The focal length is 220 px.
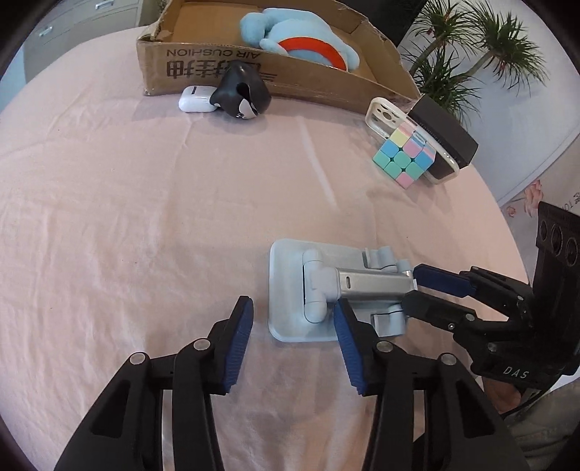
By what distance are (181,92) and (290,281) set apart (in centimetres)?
25.4

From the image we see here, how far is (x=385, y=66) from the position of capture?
0.333 meters

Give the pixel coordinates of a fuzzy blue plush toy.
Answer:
(301, 36)

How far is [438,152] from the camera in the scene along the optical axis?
21.8 cm

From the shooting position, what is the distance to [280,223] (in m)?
0.163

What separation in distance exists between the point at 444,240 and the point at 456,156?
10.9 cm

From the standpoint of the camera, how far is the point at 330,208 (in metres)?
0.186

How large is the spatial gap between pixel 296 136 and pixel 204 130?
0.095m

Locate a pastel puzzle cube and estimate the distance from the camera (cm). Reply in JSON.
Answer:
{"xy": [402, 156], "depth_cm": 21.8}

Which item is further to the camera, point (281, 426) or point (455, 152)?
point (455, 152)

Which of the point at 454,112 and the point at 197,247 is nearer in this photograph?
the point at 197,247

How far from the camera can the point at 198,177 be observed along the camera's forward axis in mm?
159

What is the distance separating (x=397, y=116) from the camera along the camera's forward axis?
0.224 meters

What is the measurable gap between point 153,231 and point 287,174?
11.8cm

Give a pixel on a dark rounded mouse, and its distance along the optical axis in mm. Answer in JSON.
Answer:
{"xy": [243, 94], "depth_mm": 167}

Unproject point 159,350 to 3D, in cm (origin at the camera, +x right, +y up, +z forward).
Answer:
(-7.3, -6.0, 10.0)

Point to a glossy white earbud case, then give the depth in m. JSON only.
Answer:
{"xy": [194, 100], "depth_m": 0.178}

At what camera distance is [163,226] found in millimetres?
133

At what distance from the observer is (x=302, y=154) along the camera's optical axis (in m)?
0.208

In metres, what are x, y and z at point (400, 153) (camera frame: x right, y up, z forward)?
(0.125, 0.103, 0.217)

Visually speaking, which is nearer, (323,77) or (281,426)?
(281,426)
